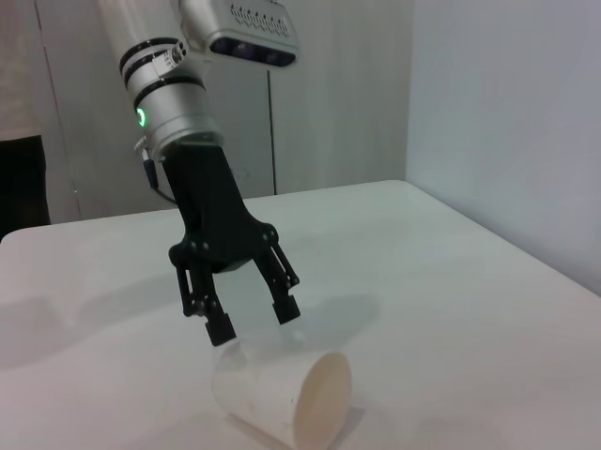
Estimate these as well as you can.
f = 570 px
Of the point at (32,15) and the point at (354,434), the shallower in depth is the point at (354,434).
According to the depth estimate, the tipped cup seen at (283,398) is 0.41 m from the camera.
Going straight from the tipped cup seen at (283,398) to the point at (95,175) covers 1.69 m.
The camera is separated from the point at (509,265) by 0.73 m.
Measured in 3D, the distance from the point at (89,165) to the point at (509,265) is 1.55 m.
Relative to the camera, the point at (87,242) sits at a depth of 0.81 m.
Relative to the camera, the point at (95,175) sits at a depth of 1.92 m.
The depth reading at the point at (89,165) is 1.90 m.
